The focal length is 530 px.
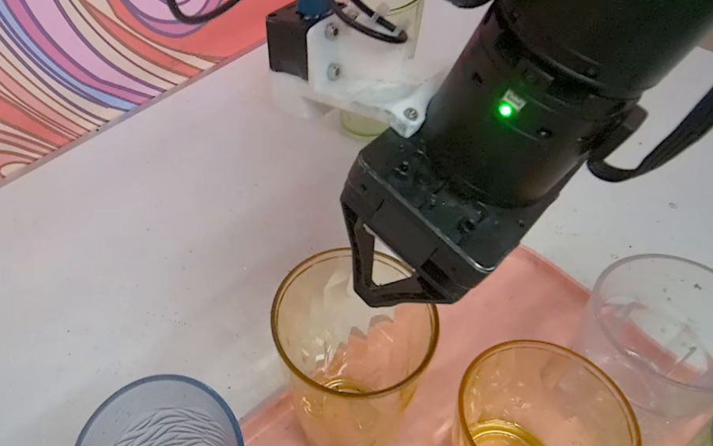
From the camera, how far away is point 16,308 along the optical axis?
0.428 metres

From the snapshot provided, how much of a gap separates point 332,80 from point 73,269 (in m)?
0.337

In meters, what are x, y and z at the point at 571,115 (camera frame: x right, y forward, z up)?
(0.067, 0.201, 0.033)

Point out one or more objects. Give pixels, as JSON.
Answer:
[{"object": "tall amber see-through tumbler", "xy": [352, 355]}]

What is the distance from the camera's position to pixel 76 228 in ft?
1.610

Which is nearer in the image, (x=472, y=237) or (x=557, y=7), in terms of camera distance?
(x=557, y=7)

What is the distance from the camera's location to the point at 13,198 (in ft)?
1.687

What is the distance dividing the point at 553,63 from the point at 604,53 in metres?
0.014

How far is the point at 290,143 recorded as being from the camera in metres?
0.573

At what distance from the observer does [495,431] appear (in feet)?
1.261

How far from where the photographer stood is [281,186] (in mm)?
532

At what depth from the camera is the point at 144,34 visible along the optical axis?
1.995ft

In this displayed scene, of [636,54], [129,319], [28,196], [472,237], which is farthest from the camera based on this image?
[28,196]

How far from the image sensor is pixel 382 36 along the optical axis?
0.865ft

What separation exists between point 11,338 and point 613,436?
0.442 meters

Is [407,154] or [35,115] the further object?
[35,115]

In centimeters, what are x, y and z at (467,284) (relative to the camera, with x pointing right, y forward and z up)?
(4.1, 23.0, -2.3)

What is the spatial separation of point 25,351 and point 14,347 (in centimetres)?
1.3
